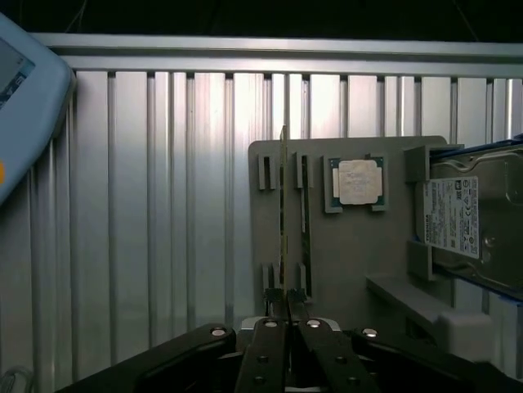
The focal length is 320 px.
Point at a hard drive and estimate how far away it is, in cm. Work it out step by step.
Position in the image: (475, 221)
Edge pixels: (469, 148), (469, 281)
Size in the image = 281 - 148 = 133 px
True size ≈ 10.4 cm
Depth = focal length · true size / size in the image = 320 · 10.4 / 133 = 25.0 cm
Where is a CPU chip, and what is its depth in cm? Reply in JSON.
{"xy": [356, 182], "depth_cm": 31.5}
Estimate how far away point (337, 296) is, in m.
0.330
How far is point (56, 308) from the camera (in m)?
0.328
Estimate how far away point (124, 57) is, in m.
0.327
